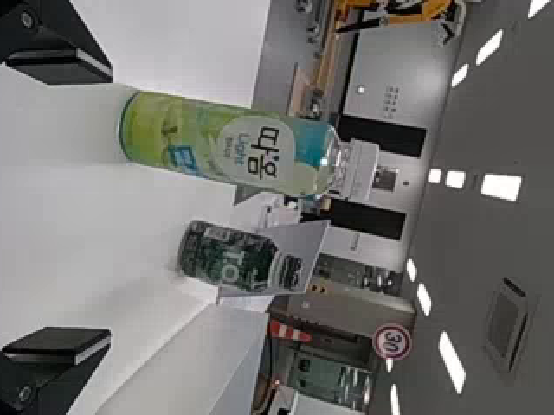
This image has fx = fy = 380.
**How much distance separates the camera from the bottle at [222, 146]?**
24.6 cm

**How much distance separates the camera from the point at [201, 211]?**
45.4 cm

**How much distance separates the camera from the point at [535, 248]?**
351.3 cm

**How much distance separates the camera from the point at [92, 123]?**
24.2 cm

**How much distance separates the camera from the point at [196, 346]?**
45.6 cm

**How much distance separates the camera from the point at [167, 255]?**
39.1 cm

